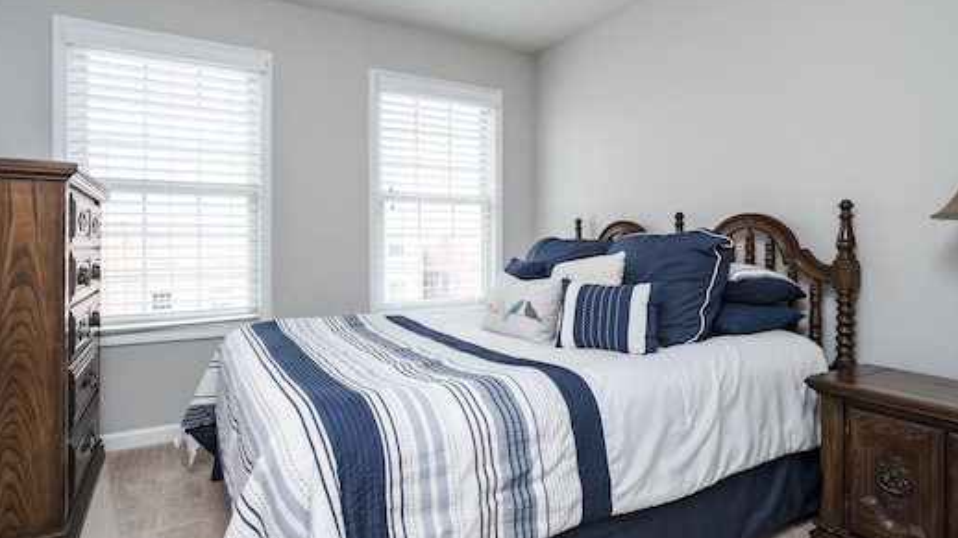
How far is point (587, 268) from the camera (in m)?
2.408
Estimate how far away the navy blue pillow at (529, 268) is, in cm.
287.5
